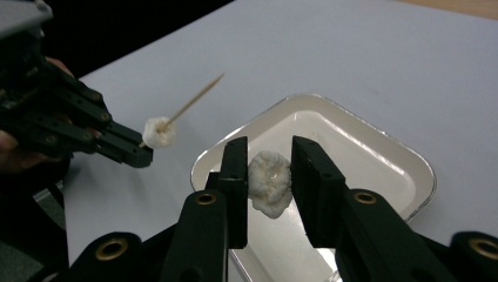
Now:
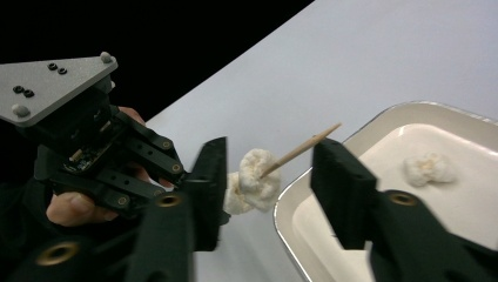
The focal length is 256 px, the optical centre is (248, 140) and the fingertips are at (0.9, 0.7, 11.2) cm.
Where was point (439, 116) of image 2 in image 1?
[322, 107]
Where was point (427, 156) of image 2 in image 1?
[311, 136]
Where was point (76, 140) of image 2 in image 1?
[3, 78]
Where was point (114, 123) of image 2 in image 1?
[41, 71]
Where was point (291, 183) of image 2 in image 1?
[208, 149]
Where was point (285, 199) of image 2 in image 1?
[202, 162]
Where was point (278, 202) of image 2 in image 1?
[196, 163]
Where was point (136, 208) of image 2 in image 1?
[65, 147]
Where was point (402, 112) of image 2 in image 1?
[298, 100]
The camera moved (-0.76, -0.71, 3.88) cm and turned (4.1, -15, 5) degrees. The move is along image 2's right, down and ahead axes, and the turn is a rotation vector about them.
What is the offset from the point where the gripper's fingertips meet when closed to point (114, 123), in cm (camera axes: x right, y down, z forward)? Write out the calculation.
Same point in image 1: (41, 71)
Lens distortion: too large to triangulate
Depth by eye ≈ 20.1 cm
Right of the camera = (x - centre x) · depth / focal length = (114 - 248) · 20.1 / 256 = -10.5 cm
Down from the camera = (y - centre y) · depth / focal length = (123 - 140) · 20.1 / 256 = -1.3 cm
From the fingertips = (right, down, depth) - fingertips = (-10.5, -1.3, 20.1) - (0.9, 0.7, 11.2) = (-11.4, -2.0, 8.9) cm
Would closing now pinch that exact spot? no
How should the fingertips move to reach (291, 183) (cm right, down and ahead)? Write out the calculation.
Same point in image 1: (208, 149)
Lens distortion: small
With the camera's turn undone = (208, 149) rotated by (-4.1, 15, -5) degrees = (277, 168)
Disparity in y = 168 - 183 = -15 px
Pixels from centre = 168 - 140 = 28 px
Depth = (focal length · move down - pixels from centre · move ahead) / disparity = (256 · (-0.71) - 28 · 3.88) / (-15) = (-181.76 - 108.64) / (-15) = -290.4 / (-15) = 19.4 cm
Right of the camera = (x - centre x) · depth / focal length = (291 - 248) · 19.4 / 256 = 3.3 cm
Down from the camera = (y - centre y) · depth / focal length = (183 - 140) · 19.4 / 256 = 3.3 cm
From the fingertips = (right, down, depth) - fingertips = (3.3, 3.3, 19.4) - (0.9, 0.7, 11.2) = (2.4, 2.6, 8.2) cm
Would closing now pinch that exact spot? no
